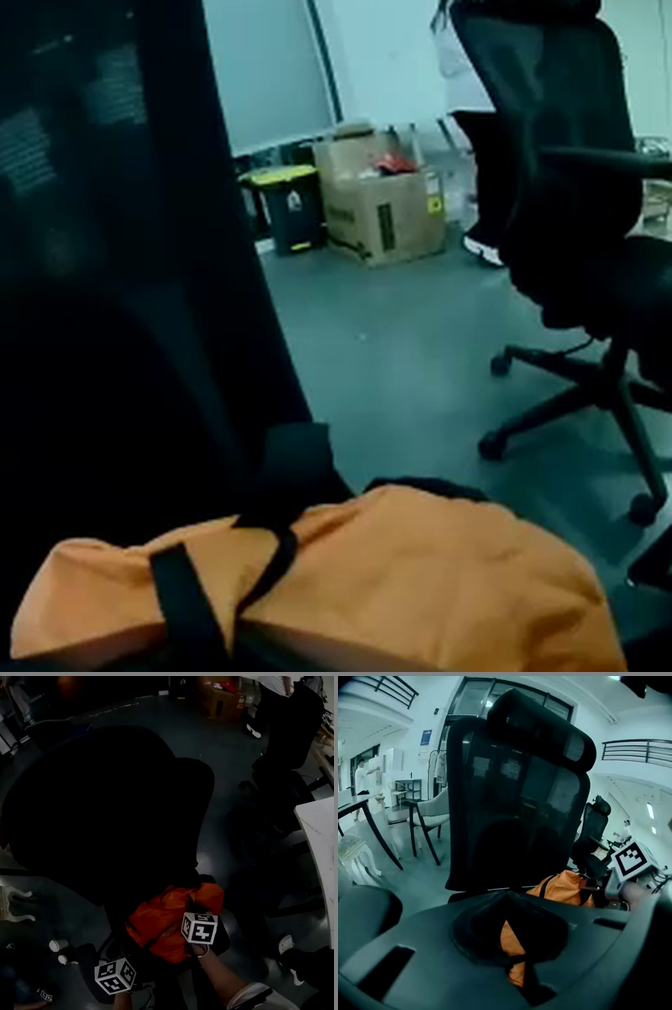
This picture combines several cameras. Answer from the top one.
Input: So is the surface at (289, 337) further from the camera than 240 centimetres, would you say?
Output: no
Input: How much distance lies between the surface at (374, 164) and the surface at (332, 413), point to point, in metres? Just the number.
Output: 1.697
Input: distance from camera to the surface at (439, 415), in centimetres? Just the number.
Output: 119.7
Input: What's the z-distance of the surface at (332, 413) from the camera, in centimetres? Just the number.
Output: 126.2
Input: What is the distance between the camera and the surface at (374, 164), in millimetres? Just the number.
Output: 2389
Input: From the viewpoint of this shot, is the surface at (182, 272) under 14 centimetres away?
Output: no
